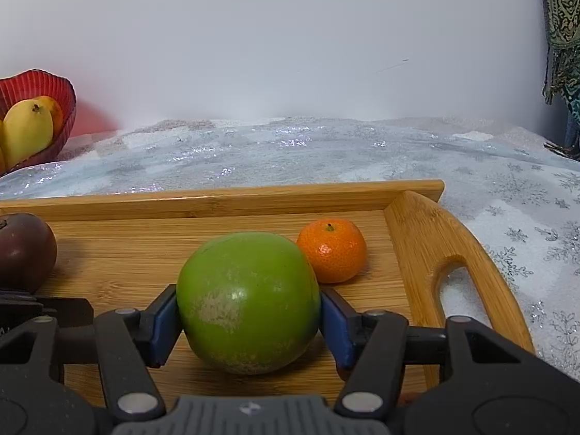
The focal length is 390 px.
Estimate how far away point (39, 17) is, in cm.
51.5
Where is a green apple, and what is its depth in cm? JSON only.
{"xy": [248, 301], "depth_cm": 11.2}
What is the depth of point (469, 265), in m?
0.16
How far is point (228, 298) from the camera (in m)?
0.11
